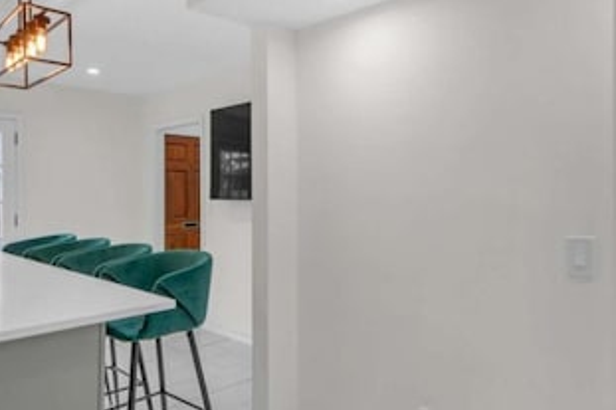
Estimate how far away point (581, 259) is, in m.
1.678
